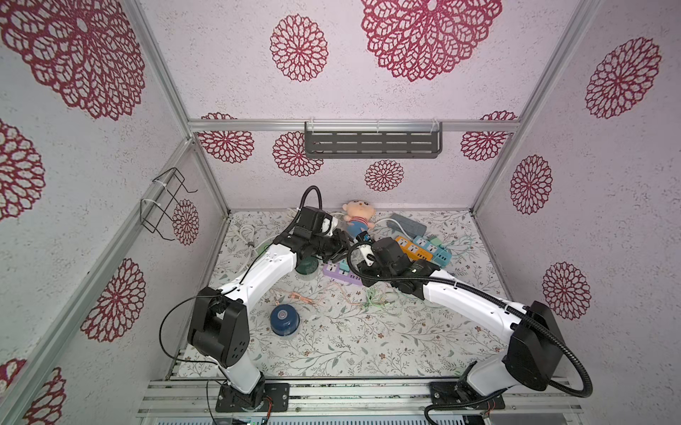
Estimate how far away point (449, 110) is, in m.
0.93
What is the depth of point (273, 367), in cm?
81.1
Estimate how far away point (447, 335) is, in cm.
87.5
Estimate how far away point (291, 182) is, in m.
1.16
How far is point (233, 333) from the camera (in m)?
0.45
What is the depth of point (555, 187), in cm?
83.4
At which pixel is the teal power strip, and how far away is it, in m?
(442, 256), 1.043 m
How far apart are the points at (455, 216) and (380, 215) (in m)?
0.35
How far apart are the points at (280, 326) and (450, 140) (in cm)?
90.9
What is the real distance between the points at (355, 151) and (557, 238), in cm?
70.8
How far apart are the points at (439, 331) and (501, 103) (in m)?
0.81
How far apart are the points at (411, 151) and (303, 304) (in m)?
0.68
